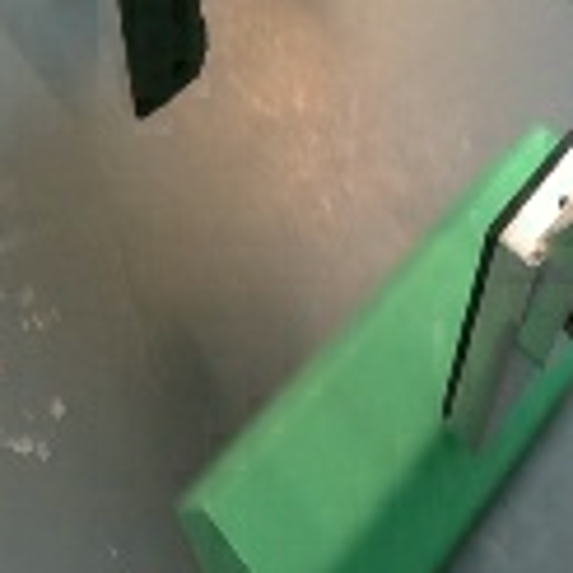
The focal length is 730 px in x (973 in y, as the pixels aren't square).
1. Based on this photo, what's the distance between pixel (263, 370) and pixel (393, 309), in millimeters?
The direct distance between pixel (263, 370) and pixel (393, 309) works out to 46 mm.
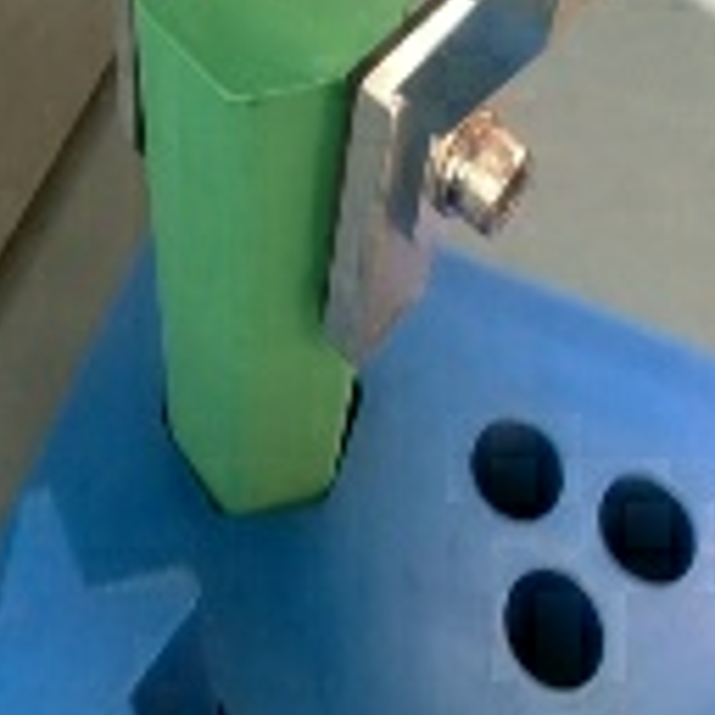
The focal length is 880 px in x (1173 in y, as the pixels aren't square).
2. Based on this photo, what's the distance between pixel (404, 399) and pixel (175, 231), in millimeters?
The direct distance between pixel (404, 399) and pixel (175, 231) works out to 65 mm.
